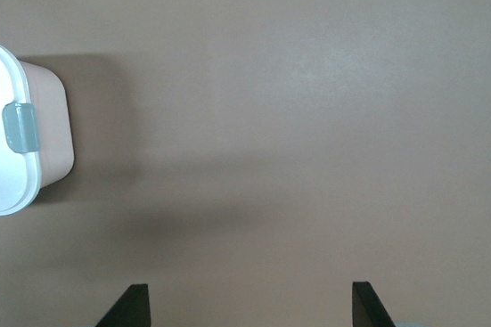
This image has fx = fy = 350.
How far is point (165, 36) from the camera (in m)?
0.575
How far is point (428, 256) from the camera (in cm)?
63.4
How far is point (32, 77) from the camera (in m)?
0.470
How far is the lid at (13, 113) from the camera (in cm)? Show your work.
Real size ≈ 21.2 cm
Opposite edges: (13, 56), (13, 212)
Apparent size = 212 − 56 = 156 px
Distance = focal length × real size ÷ apparent size = 350 × 21.2 ÷ 156 = 47.6 cm
